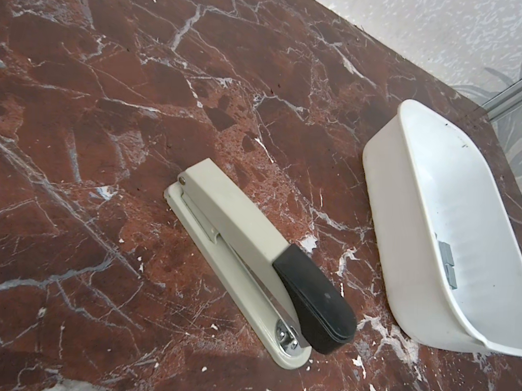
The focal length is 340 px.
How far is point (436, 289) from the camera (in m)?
0.276
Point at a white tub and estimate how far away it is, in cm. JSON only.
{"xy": [504, 322], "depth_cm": 35.3}
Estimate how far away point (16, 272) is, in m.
0.184
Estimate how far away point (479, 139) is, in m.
0.632
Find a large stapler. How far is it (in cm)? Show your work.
Location: (291, 302)
Edges: (197, 163), (325, 353)
Size in the image = √((325 − 197)² + (353 − 163)²) = 229 px
Actual size ≈ 14.2 cm
Depth = focal length × actual size / size in the image = 340 × 14.2 / 229 = 21.1 cm
